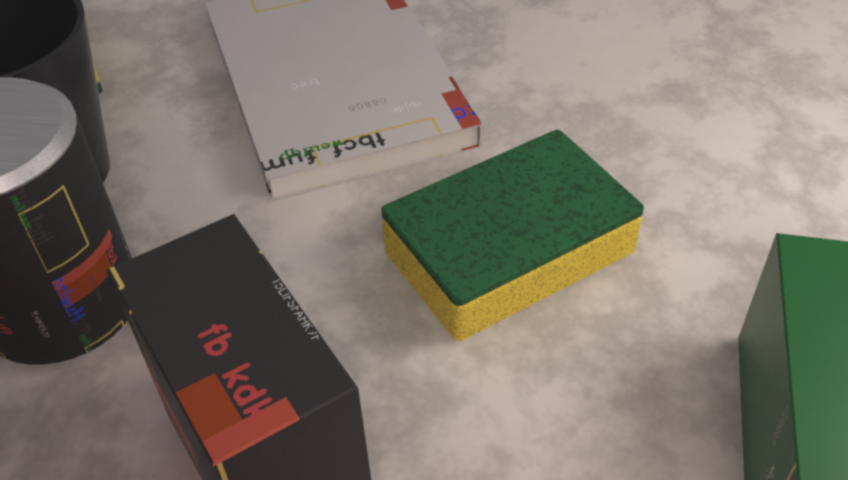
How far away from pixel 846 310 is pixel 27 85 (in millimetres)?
331

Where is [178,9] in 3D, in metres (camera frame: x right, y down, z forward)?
(-0.162, -0.152, 0.611)

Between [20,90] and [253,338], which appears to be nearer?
[253,338]

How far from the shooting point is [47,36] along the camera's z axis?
1.582ft

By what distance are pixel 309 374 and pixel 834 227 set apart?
0.298m

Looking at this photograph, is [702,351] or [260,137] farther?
[260,137]

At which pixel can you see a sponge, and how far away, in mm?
(509, 232), 421 mm

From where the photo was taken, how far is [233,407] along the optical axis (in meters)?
0.285

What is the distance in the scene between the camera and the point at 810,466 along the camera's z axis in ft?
0.970

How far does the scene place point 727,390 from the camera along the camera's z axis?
0.398 m

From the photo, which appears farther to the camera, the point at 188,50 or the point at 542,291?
the point at 188,50

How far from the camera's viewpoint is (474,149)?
0.509 metres

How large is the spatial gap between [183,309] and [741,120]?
343 mm

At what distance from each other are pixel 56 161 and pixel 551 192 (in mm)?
218

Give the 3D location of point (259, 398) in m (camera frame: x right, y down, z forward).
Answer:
(-0.051, 0.049, 0.287)

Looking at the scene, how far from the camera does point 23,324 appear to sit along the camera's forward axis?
0.390 meters

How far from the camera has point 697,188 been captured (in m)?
0.483

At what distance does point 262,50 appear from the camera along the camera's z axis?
54.9 centimetres
